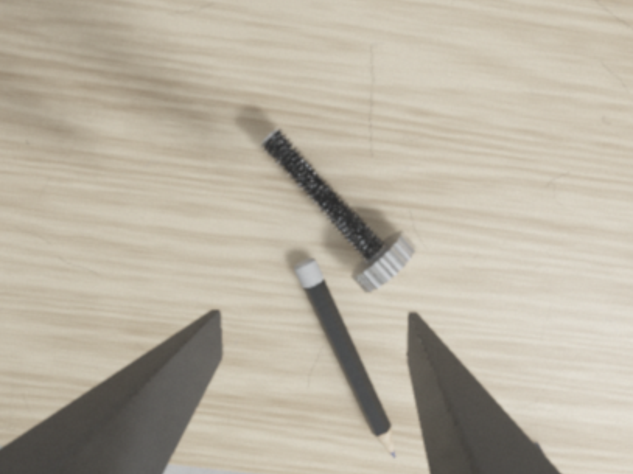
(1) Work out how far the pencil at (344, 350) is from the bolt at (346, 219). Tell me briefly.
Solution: Roughly 2.4 inches in a straight line.
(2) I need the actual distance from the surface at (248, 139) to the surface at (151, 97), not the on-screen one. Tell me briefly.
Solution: That's roughly 1.7 inches.
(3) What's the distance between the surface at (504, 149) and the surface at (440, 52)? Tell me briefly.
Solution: My estimate is 1.9 inches.
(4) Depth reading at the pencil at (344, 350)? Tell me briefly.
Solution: Close to 9.2 inches.
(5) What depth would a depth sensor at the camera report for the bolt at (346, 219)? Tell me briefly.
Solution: 8.5 inches from the camera.
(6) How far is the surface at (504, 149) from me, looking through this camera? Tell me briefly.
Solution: Roughly 8.8 inches from the viewpoint.
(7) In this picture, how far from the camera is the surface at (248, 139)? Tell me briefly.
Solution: About 9.1 inches from the camera.
